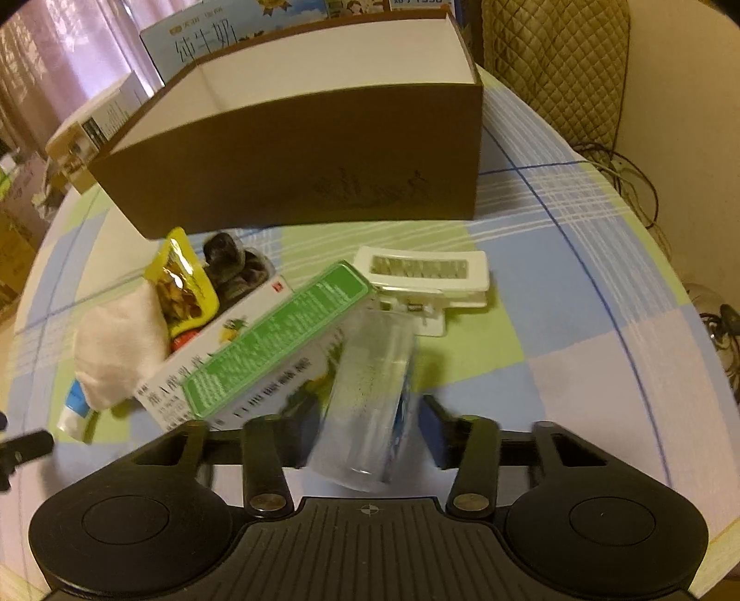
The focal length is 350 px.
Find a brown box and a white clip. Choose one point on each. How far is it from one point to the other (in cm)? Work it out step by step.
Brown box: at (353, 118), depth: about 18.6 cm
White clip: at (422, 285), depth: about 20.2 cm
Offset in the image plane: about 11.1 cm
Depth offset = 20.2 - 18.6 = 1.6 cm
Distance = sqrt(offset in the image plane^2 + depth offset^2) = sqrt(11.1^2 + 1.6^2) = 11.2 cm
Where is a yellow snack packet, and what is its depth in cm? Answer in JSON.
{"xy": [188, 299], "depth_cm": 22.4}
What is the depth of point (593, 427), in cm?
16.7
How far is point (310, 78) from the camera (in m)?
0.366
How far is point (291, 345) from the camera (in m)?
0.164
